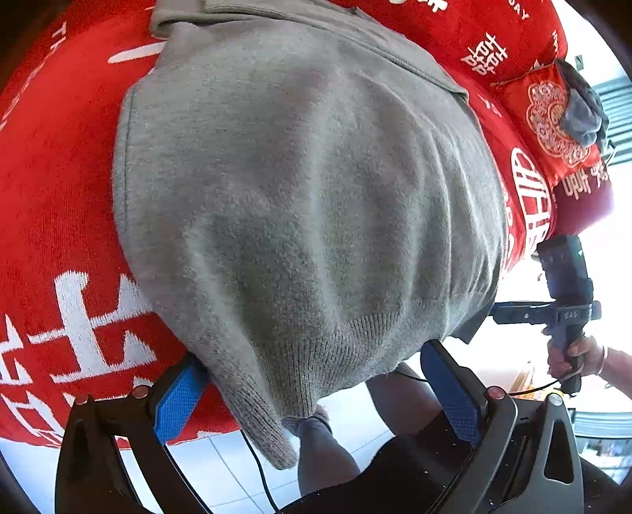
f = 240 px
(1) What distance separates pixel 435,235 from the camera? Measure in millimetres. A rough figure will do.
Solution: 153
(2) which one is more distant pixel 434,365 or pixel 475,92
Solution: pixel 475,92
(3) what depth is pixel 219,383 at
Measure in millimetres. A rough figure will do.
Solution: 94
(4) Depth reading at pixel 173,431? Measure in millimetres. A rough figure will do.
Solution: 60
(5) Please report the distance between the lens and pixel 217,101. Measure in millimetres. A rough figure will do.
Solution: 111
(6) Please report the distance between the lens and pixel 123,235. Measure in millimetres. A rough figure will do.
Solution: 90
